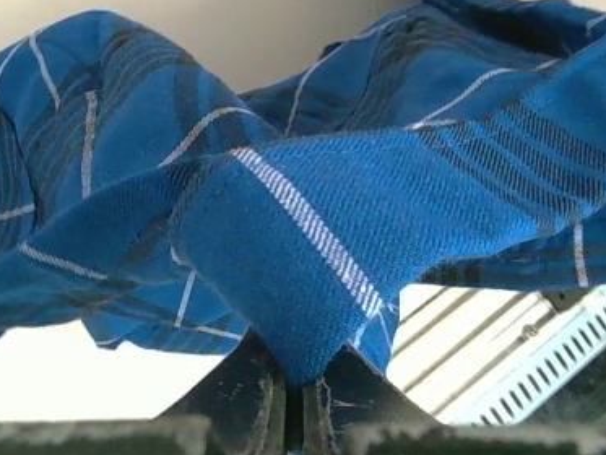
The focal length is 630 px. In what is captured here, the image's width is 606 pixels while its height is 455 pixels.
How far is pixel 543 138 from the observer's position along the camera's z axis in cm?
14.2

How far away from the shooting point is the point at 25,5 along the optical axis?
502 millimetres

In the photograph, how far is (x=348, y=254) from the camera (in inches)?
4.17

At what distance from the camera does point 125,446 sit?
3.3cm

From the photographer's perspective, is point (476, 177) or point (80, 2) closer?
point (476, 177)

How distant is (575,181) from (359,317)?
6.6 cm

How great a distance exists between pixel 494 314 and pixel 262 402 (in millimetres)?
501

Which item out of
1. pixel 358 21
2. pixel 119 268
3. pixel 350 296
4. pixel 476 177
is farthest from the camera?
pixel 358 21

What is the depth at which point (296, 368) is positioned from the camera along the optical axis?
0.318 feet

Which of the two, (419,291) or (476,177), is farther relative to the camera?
(419,291)

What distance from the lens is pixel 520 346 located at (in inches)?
21.73

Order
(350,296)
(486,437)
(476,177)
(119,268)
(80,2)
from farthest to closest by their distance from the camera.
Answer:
(80,2), (119,268), (476,177), (350,296), (486,437)

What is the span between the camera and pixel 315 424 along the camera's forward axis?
2.99 inches

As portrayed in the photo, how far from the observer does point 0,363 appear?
458 mm

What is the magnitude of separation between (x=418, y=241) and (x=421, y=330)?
0.438 m

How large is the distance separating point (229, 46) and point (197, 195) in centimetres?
44.4

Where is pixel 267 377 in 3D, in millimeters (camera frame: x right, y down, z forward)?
(-5, 22, 94)

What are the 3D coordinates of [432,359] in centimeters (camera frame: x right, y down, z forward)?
(11.0, 11.2, 53.3)

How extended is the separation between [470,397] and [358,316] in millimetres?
471

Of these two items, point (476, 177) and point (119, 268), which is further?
point (119, 268)

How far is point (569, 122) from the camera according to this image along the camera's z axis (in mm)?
146

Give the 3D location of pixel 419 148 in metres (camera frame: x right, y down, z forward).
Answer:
(0.023, -0.016, 0.127)
